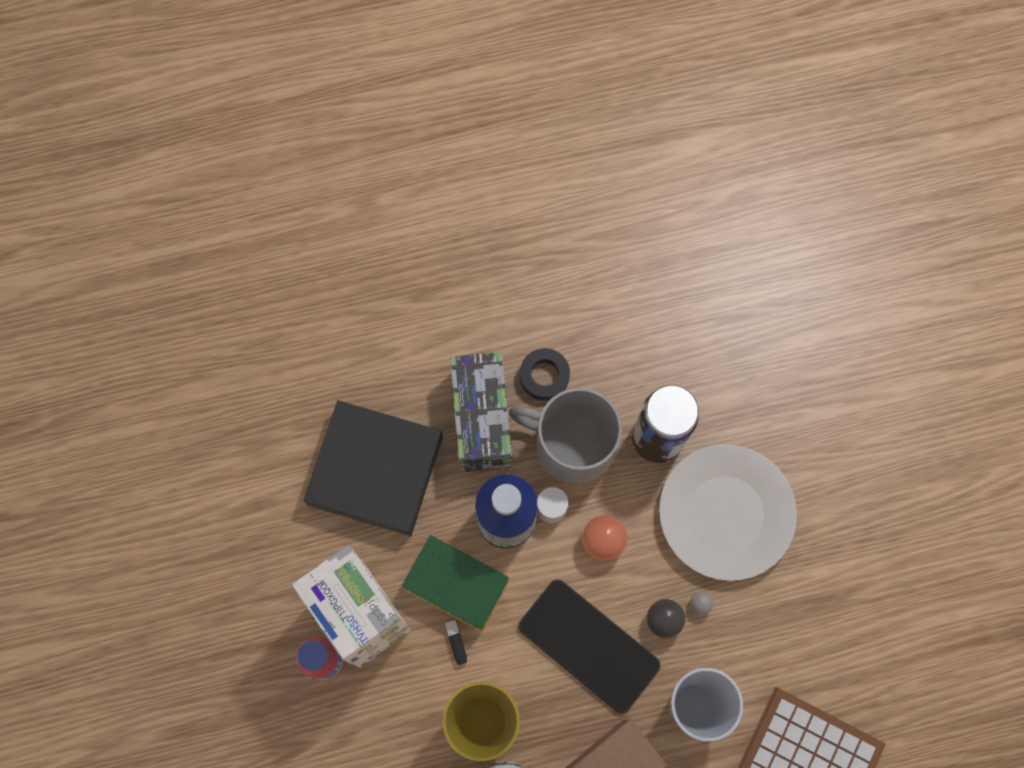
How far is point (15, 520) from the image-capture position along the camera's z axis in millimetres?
1508

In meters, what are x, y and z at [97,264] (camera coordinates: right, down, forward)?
(-0.493, -0.142, 1.586)

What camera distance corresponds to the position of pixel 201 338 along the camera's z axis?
1.56 metres

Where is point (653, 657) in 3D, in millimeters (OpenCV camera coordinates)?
(156, 301, 1467)

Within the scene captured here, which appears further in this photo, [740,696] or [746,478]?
[746,478]

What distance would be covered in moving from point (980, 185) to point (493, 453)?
68.7 centimetres

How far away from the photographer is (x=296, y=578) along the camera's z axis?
1.49m

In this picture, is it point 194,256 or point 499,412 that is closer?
point 499,412

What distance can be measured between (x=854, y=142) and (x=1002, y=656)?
0.63 meters

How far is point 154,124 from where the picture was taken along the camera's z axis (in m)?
1.63

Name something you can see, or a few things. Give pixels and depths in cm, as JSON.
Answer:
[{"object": "box", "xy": [481, 412], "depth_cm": 147.2}, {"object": "mug", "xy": [574, 434], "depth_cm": 153.3}]

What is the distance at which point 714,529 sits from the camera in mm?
1507

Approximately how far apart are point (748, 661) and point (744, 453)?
0.23 meters

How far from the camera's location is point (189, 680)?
1.47 m

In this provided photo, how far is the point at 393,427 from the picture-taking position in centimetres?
150.0

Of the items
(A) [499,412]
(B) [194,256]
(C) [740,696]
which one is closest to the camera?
(C) [740,696]

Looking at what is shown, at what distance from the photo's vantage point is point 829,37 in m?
1.67

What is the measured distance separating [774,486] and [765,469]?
2.2 cm
